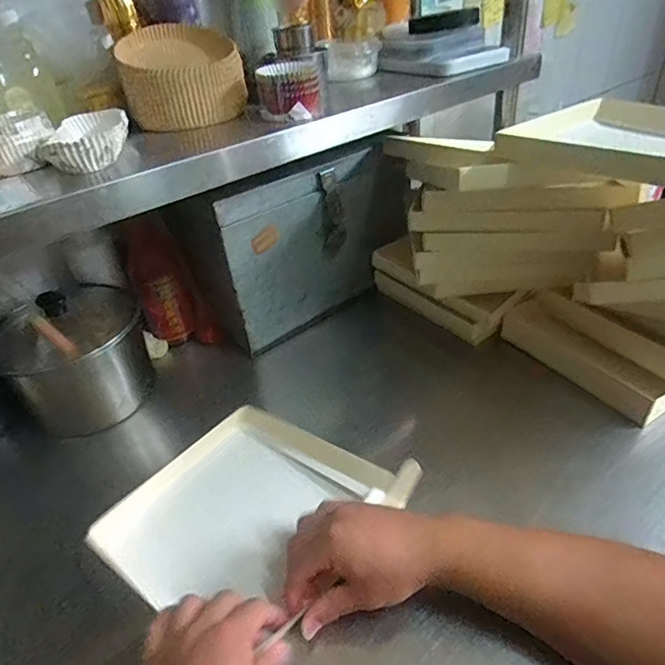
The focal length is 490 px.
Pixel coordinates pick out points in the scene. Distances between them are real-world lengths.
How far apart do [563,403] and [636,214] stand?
0.246 m

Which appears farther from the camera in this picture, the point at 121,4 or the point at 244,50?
the point at 244,50

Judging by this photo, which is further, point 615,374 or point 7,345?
point 7,345

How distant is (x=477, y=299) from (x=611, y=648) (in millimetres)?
415

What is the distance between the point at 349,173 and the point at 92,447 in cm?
54.0

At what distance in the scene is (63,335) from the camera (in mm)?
686

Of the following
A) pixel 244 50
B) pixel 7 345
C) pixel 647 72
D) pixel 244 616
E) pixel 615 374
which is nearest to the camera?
pixel 244 616

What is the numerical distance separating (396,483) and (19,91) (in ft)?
2.012

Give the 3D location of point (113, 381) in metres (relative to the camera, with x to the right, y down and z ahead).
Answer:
(-0.304, 0.068, 0.678)

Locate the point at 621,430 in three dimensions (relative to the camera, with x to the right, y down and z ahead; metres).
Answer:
(0.333, 0.112, 0.564)

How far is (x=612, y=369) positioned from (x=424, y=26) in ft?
1.924

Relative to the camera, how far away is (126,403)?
2.279ft

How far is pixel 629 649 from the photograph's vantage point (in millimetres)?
354

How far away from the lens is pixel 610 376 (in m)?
0.587

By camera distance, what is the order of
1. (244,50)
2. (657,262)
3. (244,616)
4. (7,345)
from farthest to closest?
(244,50), (7,345), (657,262), (244,616)

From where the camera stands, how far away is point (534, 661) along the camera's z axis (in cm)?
40.4

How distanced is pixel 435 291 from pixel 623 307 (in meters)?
0.228

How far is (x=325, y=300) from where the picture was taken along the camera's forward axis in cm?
78.2

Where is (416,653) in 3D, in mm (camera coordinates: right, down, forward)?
(70, 270, 411)

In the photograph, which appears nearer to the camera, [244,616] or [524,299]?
[244,616]

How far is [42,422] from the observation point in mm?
655

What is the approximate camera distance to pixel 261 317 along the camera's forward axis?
0.719 meters

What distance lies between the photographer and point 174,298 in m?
0.747
